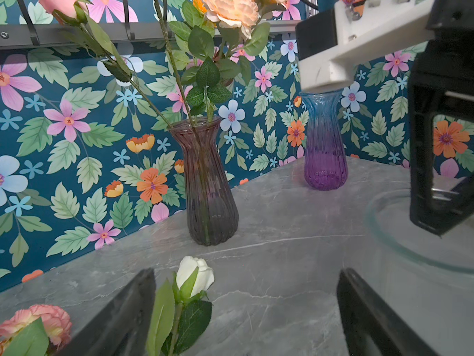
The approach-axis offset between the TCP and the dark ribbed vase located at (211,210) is 27.6cm.
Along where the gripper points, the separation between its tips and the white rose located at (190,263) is 17.2cm.
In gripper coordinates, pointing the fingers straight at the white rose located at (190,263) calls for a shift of 8.0cm left and 20.0cm down.
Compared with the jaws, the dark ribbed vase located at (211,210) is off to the left.
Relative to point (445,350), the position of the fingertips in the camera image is higher.
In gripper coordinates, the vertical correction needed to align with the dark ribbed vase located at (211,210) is 20.0cm down.
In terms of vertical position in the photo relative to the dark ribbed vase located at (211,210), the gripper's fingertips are further down.
